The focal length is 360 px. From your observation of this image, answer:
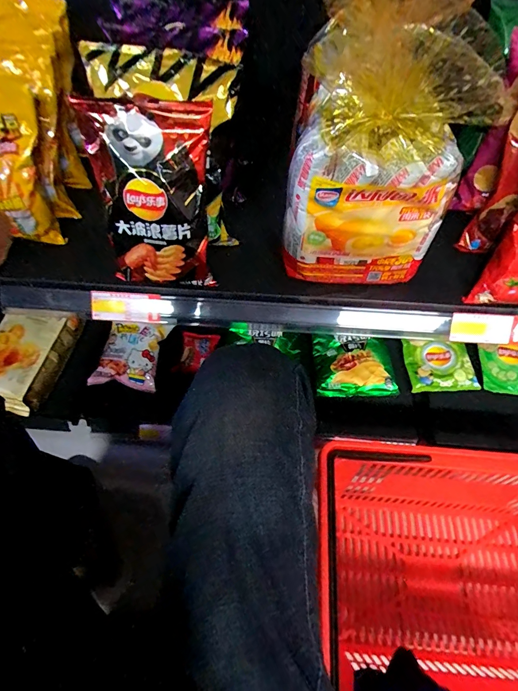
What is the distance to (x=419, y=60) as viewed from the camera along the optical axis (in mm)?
272

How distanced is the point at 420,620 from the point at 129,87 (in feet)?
3.005

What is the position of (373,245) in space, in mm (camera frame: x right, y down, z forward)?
(136, -118, 420)

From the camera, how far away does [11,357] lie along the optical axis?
721 mm

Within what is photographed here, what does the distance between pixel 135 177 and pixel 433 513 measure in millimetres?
782

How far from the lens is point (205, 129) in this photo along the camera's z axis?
35.5cm

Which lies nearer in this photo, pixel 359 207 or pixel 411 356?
pixel 359 207

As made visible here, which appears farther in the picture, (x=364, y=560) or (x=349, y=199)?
(x=364, y=560)

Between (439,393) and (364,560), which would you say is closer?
(364,560)

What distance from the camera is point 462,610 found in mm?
642

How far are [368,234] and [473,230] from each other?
19.7cm

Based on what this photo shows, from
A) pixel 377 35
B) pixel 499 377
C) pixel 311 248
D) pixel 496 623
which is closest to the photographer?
pixel 377 35

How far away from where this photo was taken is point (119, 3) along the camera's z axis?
0.430 metres

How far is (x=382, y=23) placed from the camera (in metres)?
0.250

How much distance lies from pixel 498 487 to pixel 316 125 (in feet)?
2.051

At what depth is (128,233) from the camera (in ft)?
1.402

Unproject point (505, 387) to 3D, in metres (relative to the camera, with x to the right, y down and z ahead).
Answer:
(0.529, 0.091, 0.762)

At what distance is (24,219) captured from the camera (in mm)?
476

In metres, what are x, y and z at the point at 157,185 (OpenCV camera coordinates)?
(-0.107, -0.169, 0.377)

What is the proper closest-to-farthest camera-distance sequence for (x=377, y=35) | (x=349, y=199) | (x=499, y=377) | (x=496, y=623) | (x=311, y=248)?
(x=377, y=35) < (x=349, y=199) < (x=311, y=248) < (x=496, y=623) < (x=499, y=377)

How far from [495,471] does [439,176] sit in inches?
18.02

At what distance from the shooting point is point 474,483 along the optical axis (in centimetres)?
58.9

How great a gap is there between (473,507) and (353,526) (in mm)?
236
